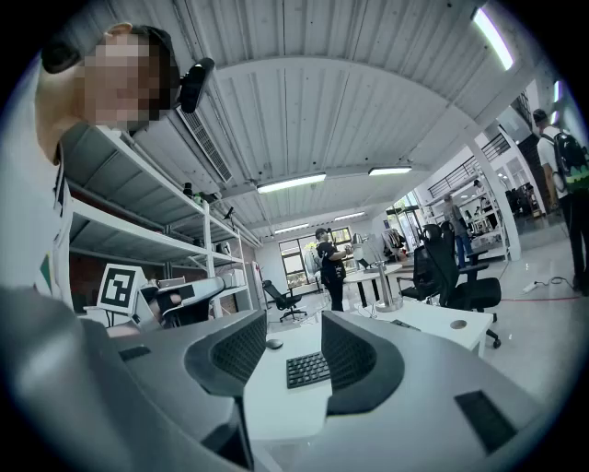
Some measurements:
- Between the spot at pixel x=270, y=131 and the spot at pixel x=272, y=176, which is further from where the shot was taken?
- The spot at pixel x=272, y=176
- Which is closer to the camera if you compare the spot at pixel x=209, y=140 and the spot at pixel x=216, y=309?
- The spot at pixel x=216, y=309
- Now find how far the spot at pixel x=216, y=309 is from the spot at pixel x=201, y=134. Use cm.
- 182 cm
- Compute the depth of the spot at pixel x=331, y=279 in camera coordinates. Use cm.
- 206 cm
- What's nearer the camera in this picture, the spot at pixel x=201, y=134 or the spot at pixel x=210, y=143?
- The spot at pixel x=201, y=134
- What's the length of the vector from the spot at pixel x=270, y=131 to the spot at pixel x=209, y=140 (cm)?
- 82 cm
